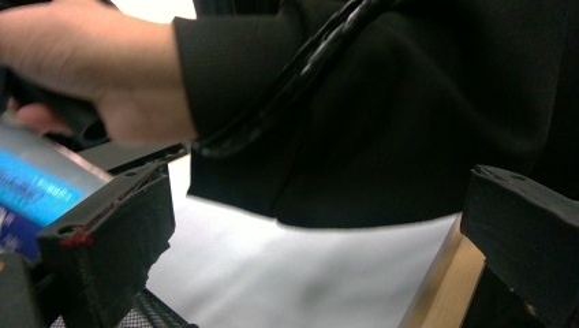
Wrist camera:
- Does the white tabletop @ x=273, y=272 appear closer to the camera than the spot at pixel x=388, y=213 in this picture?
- no
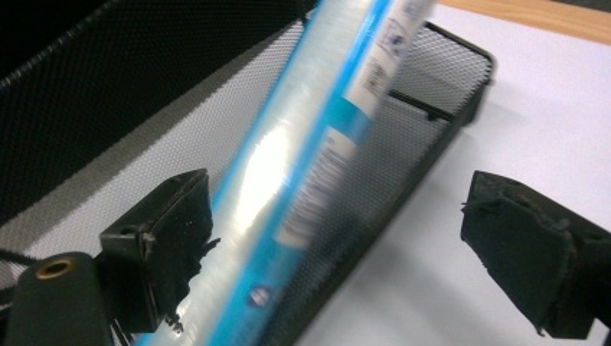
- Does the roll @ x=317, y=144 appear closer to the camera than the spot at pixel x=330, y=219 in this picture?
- yes
